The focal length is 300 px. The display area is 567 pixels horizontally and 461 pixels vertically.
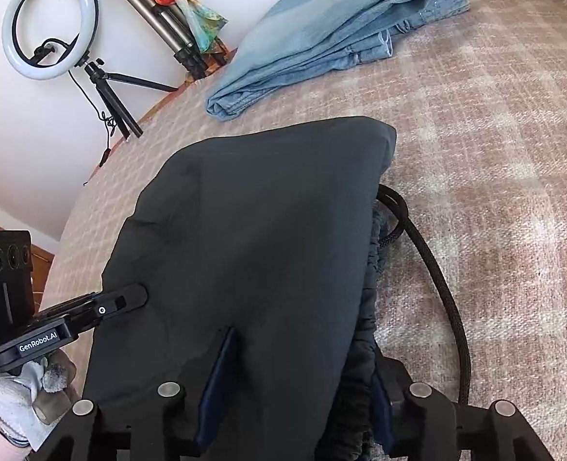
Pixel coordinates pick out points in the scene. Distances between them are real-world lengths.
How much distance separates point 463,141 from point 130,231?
10.44 inches

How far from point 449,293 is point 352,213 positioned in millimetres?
56

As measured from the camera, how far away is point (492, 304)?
101 millimetres

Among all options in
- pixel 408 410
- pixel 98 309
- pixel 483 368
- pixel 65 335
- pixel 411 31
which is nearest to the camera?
pixel 408 410

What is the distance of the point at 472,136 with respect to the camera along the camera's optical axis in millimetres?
142

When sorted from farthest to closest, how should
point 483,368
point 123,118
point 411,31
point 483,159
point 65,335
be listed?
1. point 123,118
2. point 411,31
3. point 65,335
4. point 483,159
5. point 483,368

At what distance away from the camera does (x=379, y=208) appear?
153 millimetres

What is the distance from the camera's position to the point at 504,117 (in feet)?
0.435

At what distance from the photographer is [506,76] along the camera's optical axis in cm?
14.2

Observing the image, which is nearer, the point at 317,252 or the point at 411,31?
the point at 317,252

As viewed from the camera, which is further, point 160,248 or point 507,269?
point 160,248

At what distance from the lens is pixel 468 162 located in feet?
0.447

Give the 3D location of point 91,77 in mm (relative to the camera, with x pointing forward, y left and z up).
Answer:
(455, 384, 317)

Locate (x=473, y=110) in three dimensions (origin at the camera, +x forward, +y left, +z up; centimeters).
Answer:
(14.7, -11.6, 7.6)

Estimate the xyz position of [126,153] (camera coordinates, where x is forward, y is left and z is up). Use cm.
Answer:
(53.6, 31.8, 16.1)

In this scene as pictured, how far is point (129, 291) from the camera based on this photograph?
20.6 cm

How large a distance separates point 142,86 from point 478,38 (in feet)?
2.139

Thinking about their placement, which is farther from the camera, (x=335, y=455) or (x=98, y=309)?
(x=98, y=309)

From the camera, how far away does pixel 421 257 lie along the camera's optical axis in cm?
12.8

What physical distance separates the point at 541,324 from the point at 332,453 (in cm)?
9.8

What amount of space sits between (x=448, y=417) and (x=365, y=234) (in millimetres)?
73

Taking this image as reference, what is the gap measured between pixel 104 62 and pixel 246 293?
0.663m

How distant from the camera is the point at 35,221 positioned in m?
1.450
